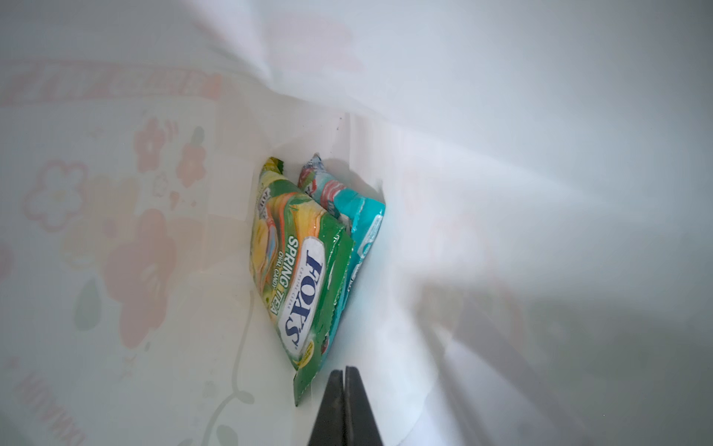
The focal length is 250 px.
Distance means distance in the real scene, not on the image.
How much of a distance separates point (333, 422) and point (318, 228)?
13.2cm

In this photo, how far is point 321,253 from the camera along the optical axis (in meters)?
0.182

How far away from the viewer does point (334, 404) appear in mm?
72

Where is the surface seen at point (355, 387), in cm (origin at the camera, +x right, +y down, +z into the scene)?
(0.4, 4.3, 7.9)

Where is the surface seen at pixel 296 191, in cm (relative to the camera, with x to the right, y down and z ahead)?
(-4.2, -3.9, 21.8)

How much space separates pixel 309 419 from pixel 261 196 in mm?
191

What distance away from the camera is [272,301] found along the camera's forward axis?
0.726 feet

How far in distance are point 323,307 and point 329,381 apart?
0.101 m

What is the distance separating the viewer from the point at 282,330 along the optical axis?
208 mm

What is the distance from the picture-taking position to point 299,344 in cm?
19.5

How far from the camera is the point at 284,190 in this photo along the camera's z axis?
0.226m

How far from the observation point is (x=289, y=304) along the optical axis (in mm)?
204

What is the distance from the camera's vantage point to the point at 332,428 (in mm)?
64

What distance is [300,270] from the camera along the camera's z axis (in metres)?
0.199

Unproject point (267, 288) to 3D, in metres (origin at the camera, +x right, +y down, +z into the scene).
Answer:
(-0.070, 0.043, 0.230)
